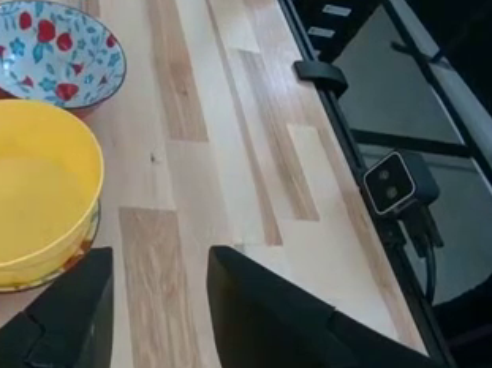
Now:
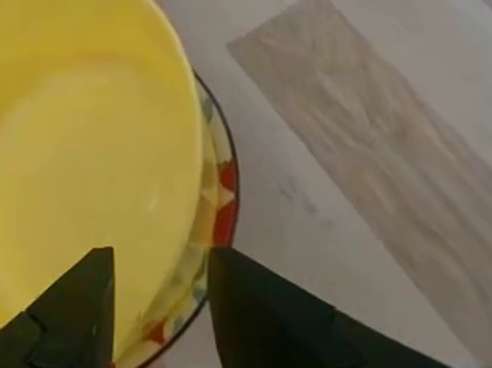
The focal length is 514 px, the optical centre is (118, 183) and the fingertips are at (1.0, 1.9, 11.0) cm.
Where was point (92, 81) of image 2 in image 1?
[49, 175]
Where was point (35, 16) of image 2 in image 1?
[42, 136]
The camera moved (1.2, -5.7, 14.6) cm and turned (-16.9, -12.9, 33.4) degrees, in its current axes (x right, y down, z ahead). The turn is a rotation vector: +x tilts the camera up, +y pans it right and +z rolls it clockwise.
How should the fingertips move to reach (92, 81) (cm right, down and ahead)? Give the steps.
In image 1: (49, 175)
Lens distortion: small
Without the rotation = (49, 175) rotated by (16.9, 12.9, -33.4) degrees = (122, 35)
Parallax in y = 35 - 81 = -46 px
Pixels from centre = 35 - 183 = -148 px
Depth = (focal length * move down - pixels from centre * move ahead) / parallax = (514 * (-5.7) - (-148) * 14.6) / (-46) = (-2929.8 - (-2160.8)) / (-46) = -769 / (-46) = 16.7 cm
Right of the camera = (x - centre x) * depth / focal length = (92 - 118) * 16.7 / 514 = -0.8 cm
Down from the camera = (y - centre y) * depth / focal length = (81 - 183) * 16.7 / 514 = -3.3 cm
From the fingertips = (right, down, depth) - fingertips = (-0.8, -3.3, 16.7) - (1.0, 1.9, 11.0) = (-1.8, -5.2, 5.7) cm
Between the fingers? no
